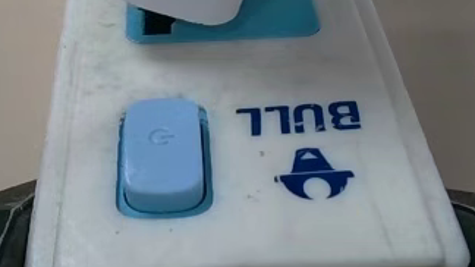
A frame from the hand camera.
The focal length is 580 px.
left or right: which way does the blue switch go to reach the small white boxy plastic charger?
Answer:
right
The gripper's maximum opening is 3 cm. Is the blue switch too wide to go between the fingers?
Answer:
No.
